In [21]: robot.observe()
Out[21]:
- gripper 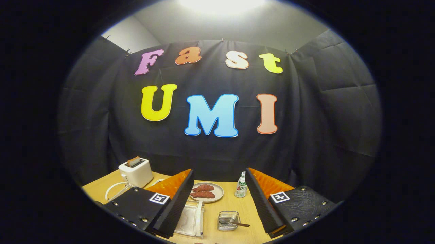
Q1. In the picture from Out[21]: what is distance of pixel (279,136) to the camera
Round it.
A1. About 68 centimetres.

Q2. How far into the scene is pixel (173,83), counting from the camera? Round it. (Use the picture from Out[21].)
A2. About 68 centimetres.

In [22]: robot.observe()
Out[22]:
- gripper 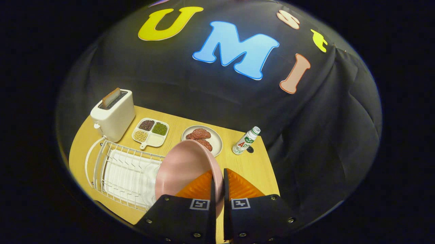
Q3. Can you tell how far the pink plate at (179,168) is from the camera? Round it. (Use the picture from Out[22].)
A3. About 22 centimetres.

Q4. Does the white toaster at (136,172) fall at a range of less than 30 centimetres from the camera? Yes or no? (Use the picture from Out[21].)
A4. No.

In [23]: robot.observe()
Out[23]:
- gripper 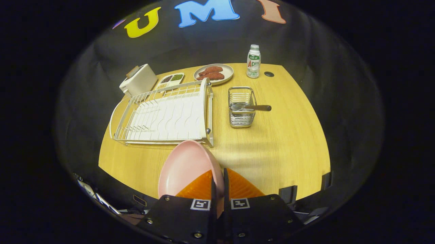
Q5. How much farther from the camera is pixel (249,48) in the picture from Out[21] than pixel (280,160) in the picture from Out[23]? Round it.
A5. 43 centimetres.

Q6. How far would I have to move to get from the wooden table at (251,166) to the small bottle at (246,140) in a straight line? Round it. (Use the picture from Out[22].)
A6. About 17 centimetres.

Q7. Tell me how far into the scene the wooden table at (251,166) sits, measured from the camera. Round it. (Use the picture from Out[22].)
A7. About 52 centimetres.

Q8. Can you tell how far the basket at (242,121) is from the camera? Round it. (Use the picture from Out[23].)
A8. About 33 centimetres.

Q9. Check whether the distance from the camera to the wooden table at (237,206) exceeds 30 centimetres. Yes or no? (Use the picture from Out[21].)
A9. Yes.

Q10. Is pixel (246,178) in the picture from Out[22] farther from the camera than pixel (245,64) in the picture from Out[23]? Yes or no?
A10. No.

